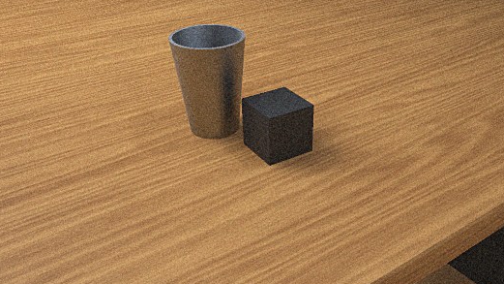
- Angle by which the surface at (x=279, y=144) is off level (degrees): 90 degrees
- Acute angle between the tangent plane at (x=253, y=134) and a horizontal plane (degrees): 90 degrees
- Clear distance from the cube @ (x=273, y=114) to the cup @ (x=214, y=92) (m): 0.015 meters
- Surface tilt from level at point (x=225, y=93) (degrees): 83 degrees
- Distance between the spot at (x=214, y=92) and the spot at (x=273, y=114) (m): 0.065 meters
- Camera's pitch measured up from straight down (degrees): 60 degrees
